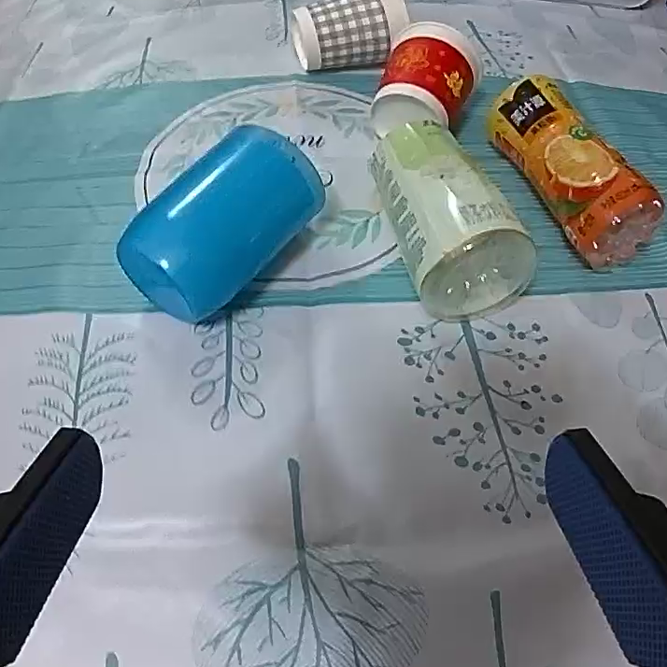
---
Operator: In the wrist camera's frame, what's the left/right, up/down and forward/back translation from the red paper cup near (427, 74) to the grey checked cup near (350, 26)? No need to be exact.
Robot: Left: 5 cm, then up: 6 cm, then forward: 6 cm
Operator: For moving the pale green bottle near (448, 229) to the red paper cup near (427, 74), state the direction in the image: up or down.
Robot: Up
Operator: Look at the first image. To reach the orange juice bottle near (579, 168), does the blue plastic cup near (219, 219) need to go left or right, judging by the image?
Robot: Right
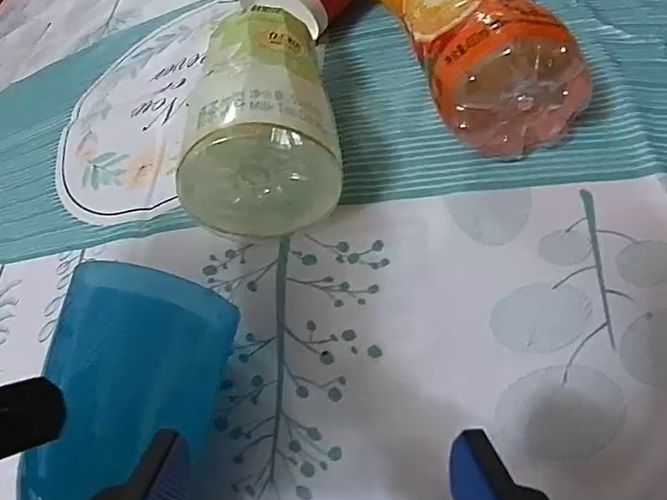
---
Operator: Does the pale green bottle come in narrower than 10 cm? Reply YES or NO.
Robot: YES
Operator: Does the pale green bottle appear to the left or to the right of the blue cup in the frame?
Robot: Right
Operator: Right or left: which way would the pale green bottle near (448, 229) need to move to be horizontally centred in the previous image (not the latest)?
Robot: Left
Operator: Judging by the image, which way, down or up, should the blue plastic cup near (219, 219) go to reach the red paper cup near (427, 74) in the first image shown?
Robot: Up
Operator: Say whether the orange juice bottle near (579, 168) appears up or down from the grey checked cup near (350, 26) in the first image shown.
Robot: Down
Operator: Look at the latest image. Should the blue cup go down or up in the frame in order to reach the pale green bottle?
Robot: Up
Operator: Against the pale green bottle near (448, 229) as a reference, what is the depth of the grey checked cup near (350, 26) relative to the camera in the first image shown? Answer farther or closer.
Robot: Farther
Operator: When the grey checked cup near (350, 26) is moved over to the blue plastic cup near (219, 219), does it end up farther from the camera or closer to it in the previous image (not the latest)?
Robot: Closer
